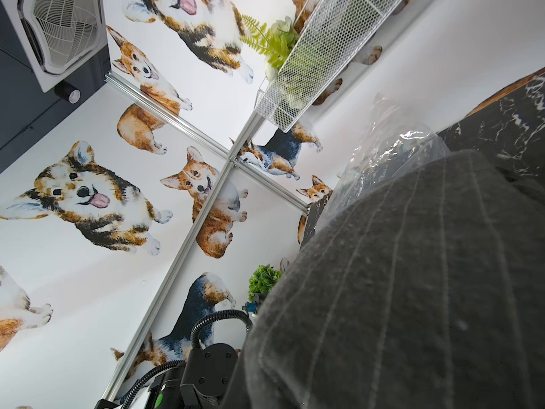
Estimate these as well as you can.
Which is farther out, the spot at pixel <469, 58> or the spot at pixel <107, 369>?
The spot at pixel <107, 369>

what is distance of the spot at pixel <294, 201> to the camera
43.5 inches

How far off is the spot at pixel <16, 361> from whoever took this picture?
21.6 inches

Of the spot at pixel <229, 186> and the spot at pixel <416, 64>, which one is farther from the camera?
The spot at pixel <229, 186>

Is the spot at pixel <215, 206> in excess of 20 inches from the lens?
Yep

